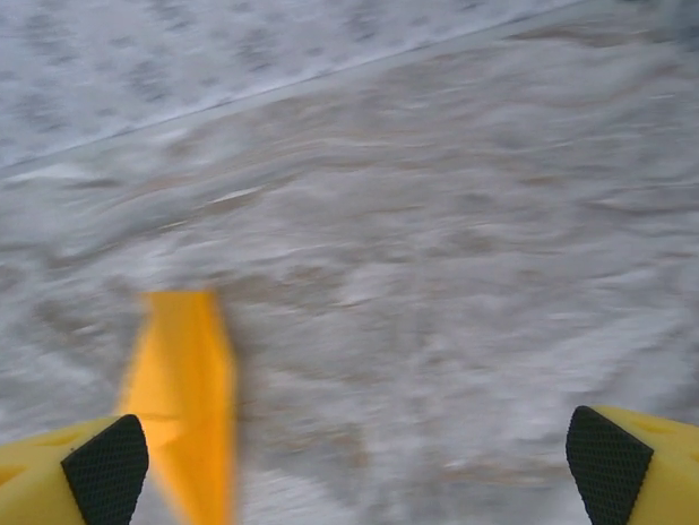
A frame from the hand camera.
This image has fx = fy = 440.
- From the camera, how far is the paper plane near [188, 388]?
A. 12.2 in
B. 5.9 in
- A
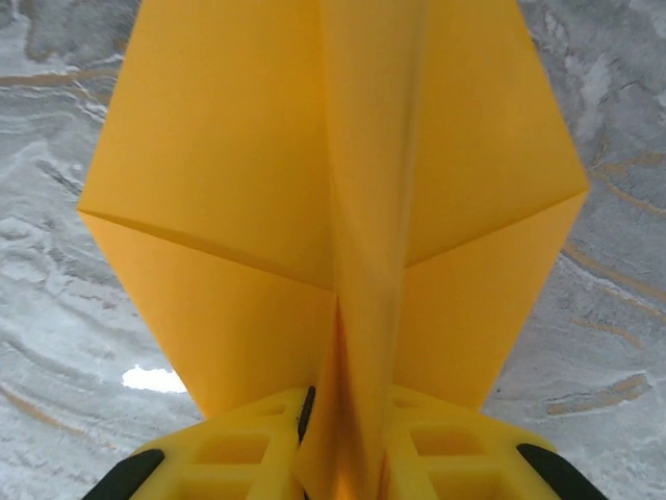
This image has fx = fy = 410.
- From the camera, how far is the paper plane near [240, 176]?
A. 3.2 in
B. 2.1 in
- A
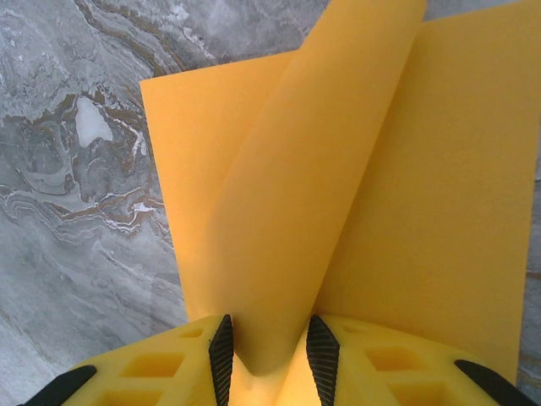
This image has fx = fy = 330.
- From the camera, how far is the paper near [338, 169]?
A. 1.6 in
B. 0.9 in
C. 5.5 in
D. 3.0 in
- D
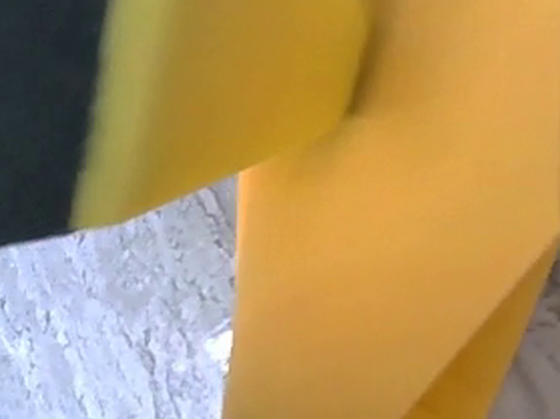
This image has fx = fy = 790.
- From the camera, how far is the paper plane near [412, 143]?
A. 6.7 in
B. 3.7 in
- B
